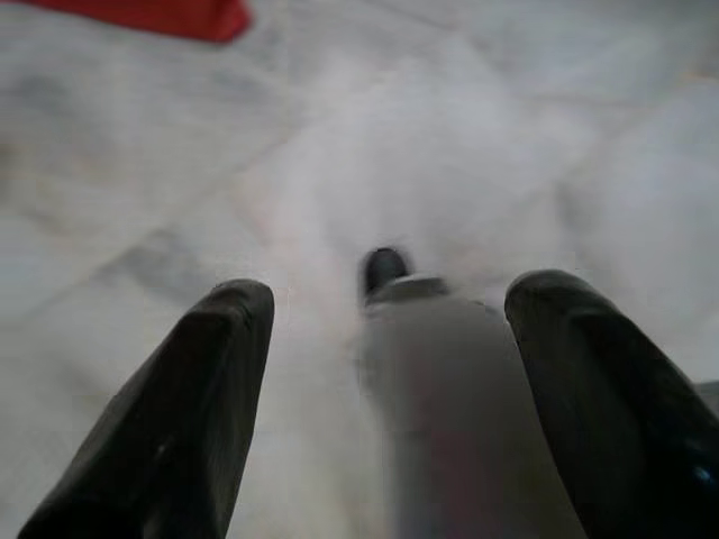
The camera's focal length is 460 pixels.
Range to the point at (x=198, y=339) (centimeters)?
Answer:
6.8
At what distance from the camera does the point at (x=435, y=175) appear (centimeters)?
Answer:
59.7
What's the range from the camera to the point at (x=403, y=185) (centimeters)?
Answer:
59.9
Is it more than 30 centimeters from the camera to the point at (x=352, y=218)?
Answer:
yes
